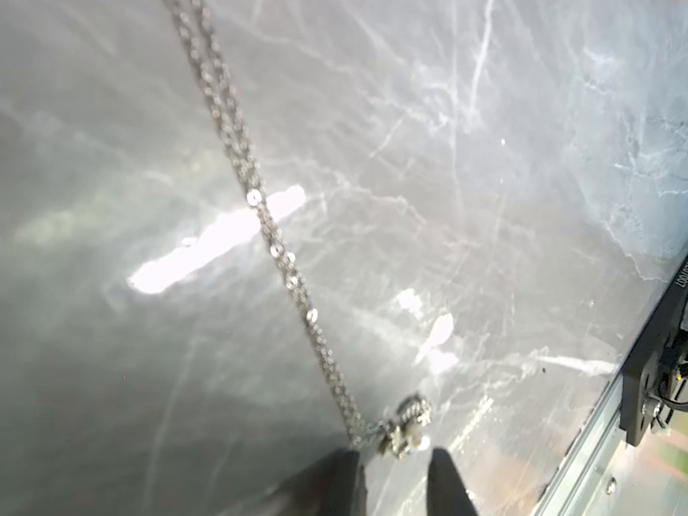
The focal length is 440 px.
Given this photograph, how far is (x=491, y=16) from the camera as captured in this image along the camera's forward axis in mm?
92

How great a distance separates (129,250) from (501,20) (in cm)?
8.7

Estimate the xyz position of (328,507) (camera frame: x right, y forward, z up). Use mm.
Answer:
(-2, 80, -40)

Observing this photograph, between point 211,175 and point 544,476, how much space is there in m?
0.189

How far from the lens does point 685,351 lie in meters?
0.272

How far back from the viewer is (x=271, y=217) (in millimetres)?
71

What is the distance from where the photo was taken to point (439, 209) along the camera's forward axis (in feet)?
0.319

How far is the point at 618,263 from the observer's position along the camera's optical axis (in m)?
0.188

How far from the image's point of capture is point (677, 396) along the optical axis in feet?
0.962

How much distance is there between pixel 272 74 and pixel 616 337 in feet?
0.711

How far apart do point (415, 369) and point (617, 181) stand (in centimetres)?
12.1

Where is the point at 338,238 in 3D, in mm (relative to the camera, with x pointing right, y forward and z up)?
(-1, 81, 4)

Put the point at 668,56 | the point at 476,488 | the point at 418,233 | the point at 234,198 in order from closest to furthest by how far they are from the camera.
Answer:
the point at 234,198, the point at 418,233, the point at 476,488, the point at 668,56

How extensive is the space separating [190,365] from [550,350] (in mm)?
134

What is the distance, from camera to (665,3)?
0.505 ft

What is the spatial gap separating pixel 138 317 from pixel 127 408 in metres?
0.012

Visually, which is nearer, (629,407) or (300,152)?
(300,152)

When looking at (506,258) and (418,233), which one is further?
(506,258)

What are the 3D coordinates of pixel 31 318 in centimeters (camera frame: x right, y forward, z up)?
(-3.5, 5.6, -0.6)

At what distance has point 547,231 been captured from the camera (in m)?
0.134

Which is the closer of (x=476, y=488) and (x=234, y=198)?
(x=234, y=198)

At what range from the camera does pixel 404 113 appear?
0.273ft

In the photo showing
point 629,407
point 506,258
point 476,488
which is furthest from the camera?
point 629,407
